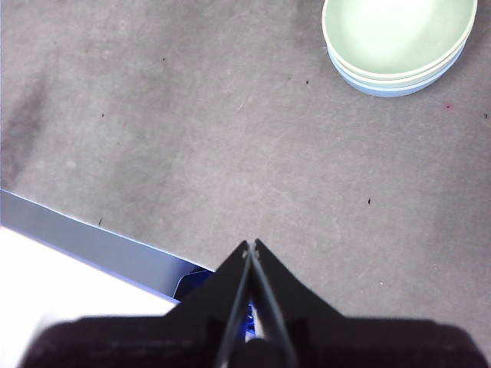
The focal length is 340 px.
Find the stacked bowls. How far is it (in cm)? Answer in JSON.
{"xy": [399, 42], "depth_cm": 39.0}
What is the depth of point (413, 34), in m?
0.382
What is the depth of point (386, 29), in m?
0.389
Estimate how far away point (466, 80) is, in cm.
37.5
